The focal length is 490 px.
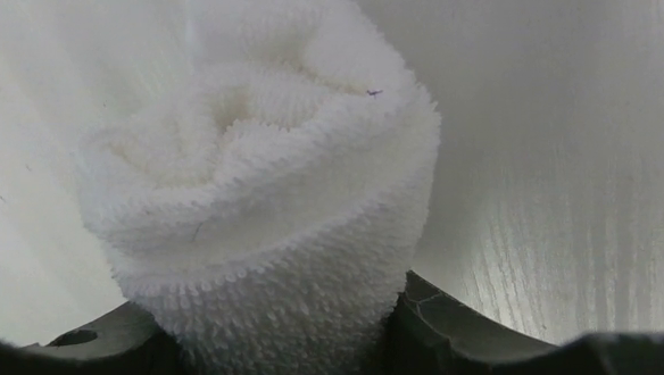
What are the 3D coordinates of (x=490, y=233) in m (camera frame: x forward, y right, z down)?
(0.133, 0.042, 0.012)

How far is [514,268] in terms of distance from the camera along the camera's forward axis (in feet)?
0.450

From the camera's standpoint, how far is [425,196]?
0.310 ft

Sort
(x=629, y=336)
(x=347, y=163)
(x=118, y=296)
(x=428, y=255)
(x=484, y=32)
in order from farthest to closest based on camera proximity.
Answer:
1. (x=118, y=296)
2. (x=428, y=255)
3. (x=484, y=32)
4. (x=347, y=163)
5. (x=629, y=336)

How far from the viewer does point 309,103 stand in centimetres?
9.0

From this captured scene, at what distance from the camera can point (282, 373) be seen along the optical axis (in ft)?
0.297

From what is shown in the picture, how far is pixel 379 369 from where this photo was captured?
0.098 m

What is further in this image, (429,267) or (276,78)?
(429,267)

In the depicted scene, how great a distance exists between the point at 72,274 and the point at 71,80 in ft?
0.425

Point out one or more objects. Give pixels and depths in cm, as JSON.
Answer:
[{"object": "rolled white towel", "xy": [263, 175], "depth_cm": 7.6}]

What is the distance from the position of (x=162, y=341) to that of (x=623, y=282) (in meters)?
0.113

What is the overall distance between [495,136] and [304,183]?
57 millimetres

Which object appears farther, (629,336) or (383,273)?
(383,273)

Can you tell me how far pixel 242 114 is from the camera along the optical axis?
9.5 cm

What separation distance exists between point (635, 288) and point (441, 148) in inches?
2.35

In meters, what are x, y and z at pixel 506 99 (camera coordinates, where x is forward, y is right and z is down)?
(0.110, 0.038, -0.019)

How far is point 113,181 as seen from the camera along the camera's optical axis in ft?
0.263

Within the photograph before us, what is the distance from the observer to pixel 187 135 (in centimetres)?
8.9
